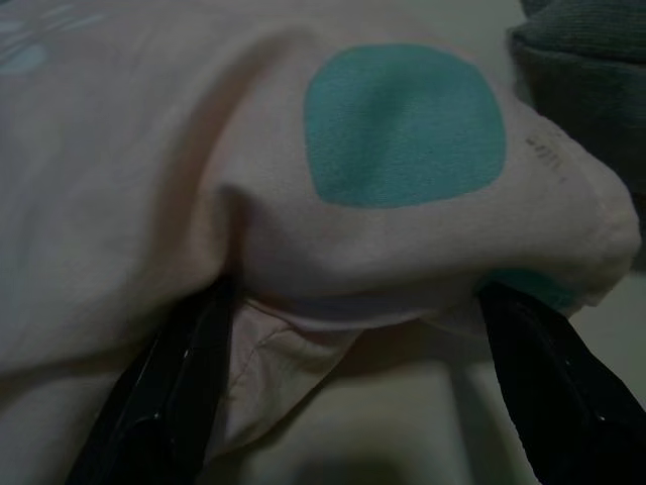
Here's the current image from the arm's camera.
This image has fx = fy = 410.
the surface at (372, 200) distance from viewpoint (inches) = 3.3
the surface at (358, 380) distance from viewpoint (inches) = 5.9
the surface at (351, 441) distance from viewpoint (inches) = 5.5
the surface at (547, 343) distance from viewpoint (inches) = 3.1
the surface at (270, 336) distance from viewpoint (inches) = 4.2
